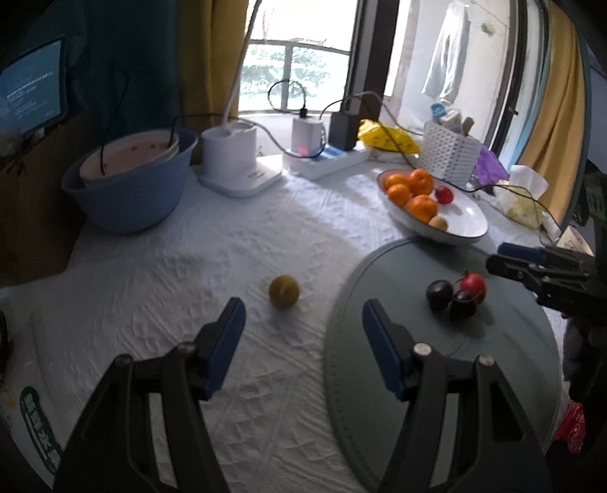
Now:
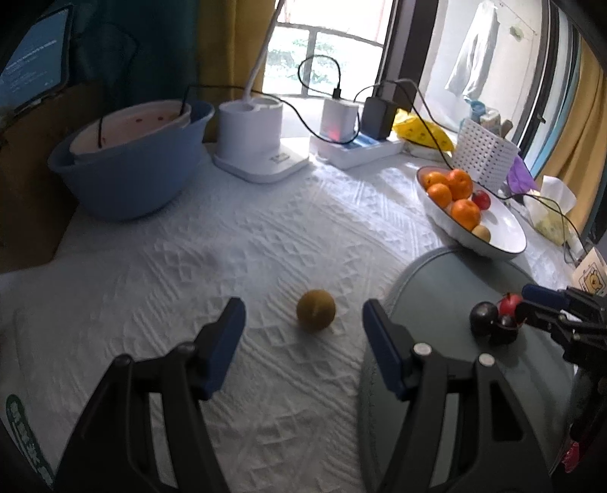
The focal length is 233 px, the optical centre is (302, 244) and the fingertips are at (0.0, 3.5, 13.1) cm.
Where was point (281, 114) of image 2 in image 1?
[255, 136]
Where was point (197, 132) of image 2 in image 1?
[185, 158]
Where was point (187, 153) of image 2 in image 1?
[178, 176]
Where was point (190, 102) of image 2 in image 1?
[177, 131]
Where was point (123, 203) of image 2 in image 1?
[127, 218]
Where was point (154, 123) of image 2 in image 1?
[148, 150]
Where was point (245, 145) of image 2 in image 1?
[226, 166]
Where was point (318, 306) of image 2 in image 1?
[284, 287]
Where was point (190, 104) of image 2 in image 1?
[178, 134]
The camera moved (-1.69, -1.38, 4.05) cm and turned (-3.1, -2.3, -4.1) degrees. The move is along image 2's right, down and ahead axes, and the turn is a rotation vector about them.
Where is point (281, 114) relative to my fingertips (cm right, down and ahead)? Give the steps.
In image 1: (255, 136)
Lens distortion: too large to triangulate
Depth by eye ≈ 25.3 cm
Right of the camera ≈ -2.5 cm
Down from the camera ≈ -16.0 cm
Offset = (right, down, depth) - fingertips = (-2.5, -16.0, 25.3) - (0.0, 3.5, 13.1) = (-2.5, -19.5, 12.2) cm
Between the fingers? no
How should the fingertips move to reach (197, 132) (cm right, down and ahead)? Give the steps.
In image 1: (185, 158)
Lens distortion: too large to triangulate
Depth by eye ≈ 15.5 cm
Right of the camera ≈ -8.3 cm
Down from the camera ≈ -8.9 cm
Offset = (right, down, depth) - fingertips = (-8.3, -8.9, 15.5) - (0.0, 3.5, 13.1) = (-8.3, -12.4, 2.4) cm
Between the fingers? no
